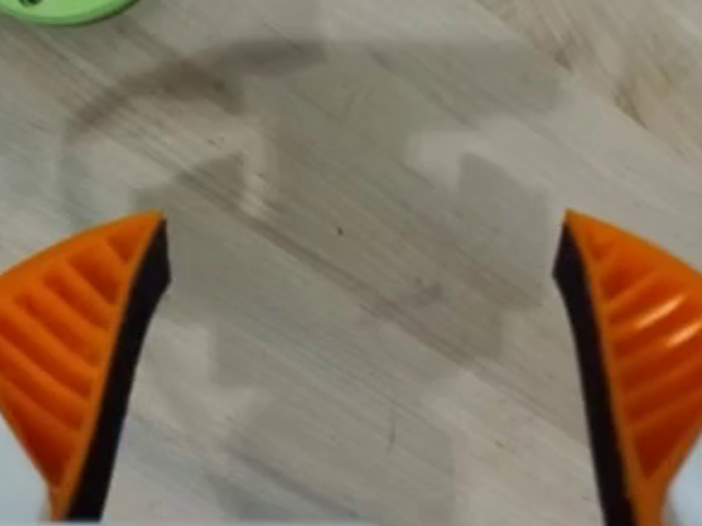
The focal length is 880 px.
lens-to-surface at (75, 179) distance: 36 cm
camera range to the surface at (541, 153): 39 cm
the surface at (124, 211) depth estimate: 37 cm
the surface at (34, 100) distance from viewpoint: 35 cm
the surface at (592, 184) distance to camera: 40 cm
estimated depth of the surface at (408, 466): 41 cm
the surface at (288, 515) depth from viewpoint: 41 cm
